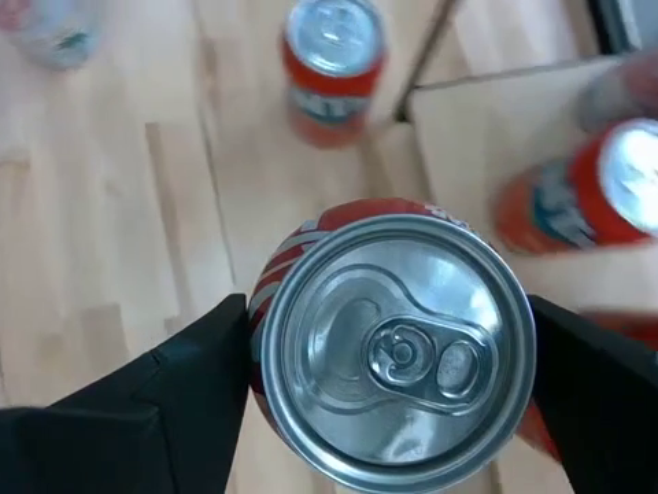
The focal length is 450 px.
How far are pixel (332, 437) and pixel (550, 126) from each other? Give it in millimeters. Looks like 327 millimeters.
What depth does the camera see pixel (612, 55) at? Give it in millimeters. Pixel (612, 55) sits about 377 millimeters away.
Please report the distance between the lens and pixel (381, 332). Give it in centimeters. The camera is 8.8 centimeters from pixel (381, 332).
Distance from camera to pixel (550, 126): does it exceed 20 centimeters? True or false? True
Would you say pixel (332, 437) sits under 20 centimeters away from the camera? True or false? True
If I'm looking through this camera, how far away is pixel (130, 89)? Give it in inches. I'd estimate 14.5 inches.
